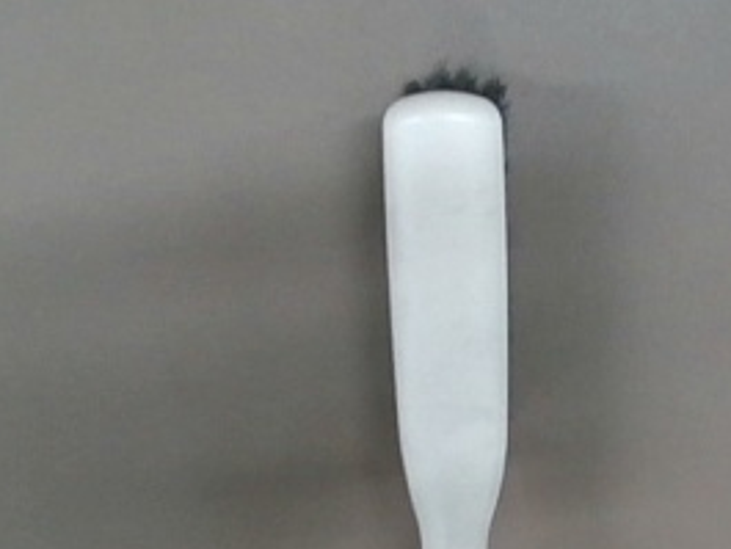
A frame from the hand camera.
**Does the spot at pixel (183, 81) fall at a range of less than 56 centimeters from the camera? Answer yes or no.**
Yes

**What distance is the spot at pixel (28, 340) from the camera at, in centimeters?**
Roughly 43.0 centimeters.

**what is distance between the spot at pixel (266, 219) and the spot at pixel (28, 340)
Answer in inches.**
Approximately 4.2 inches.

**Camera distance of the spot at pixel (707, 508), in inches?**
Roughly 16.0 inches.

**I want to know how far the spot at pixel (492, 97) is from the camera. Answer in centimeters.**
About 37.8 centimeters.

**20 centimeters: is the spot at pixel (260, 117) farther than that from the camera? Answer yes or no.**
Yes

